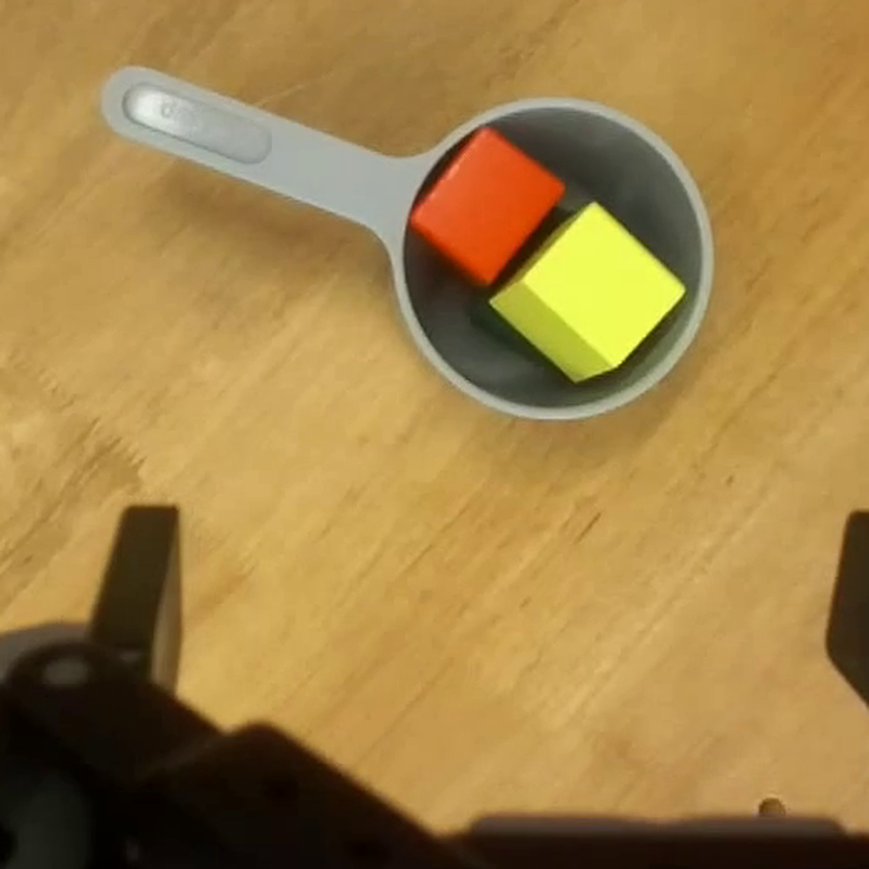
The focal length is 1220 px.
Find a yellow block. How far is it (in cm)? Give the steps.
Pixel: (587, 291)
Opposite edges: (538, 351), (640, 243)
Apparent size = √((640 - 538)² + (351 - 243)²) = 149 px
Actual size ≈ 4.1 cm
Depth = focal length × actual size / apparent size = 1220 × 4.1 / 149 = 33.6 cm
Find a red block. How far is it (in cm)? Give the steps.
Pixel: (487, 205)
Opposite edges: (442, 261), (525, 154)
Apparent size = √((525 - 442)² + (261 - 154)²) = 135 px
Actual size ≈ 3.5 cm
Depth = focal length × actual size / apparent size = 1220 × 3.5 / 135 = 31.6 cm
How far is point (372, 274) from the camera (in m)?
0.38
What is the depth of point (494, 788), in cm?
39.2
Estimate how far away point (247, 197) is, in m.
0.38
